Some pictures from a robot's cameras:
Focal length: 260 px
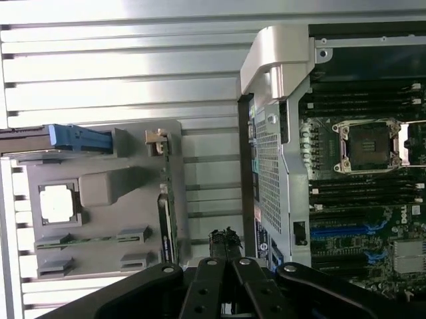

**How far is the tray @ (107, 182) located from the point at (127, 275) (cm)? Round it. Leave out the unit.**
22

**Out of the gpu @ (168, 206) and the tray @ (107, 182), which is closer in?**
tray

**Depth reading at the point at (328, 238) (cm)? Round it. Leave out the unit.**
37

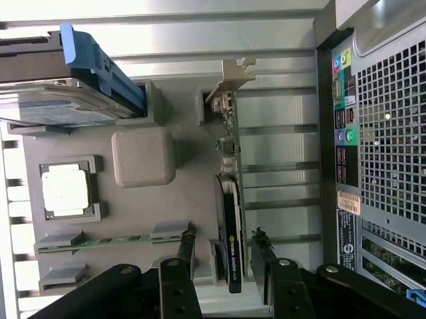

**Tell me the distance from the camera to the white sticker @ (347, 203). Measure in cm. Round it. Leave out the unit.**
24

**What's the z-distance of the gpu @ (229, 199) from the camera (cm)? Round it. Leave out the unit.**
19

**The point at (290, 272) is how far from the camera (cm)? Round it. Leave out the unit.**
10

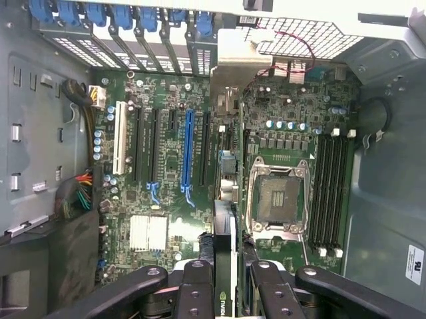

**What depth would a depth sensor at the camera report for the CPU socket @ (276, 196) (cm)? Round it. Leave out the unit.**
33

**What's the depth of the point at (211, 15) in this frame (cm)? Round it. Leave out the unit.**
19

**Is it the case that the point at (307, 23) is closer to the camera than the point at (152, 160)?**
yes

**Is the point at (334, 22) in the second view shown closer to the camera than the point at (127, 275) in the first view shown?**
yes

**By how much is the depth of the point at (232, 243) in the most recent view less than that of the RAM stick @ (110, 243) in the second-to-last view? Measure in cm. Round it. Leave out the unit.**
11

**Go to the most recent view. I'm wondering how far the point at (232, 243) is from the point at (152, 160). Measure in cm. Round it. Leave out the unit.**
21

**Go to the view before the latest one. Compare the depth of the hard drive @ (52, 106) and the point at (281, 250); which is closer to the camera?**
hard drive @ (52, 106)

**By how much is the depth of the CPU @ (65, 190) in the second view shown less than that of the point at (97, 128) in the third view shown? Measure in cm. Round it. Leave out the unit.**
7

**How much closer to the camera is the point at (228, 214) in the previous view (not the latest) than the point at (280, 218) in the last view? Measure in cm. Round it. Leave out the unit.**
13

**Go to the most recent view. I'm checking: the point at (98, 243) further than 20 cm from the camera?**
yes

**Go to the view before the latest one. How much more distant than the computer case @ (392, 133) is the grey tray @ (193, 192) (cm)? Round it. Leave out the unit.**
9

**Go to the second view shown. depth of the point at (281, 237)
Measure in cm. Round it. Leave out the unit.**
28

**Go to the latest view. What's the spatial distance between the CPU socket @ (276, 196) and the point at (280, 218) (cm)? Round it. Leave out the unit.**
3

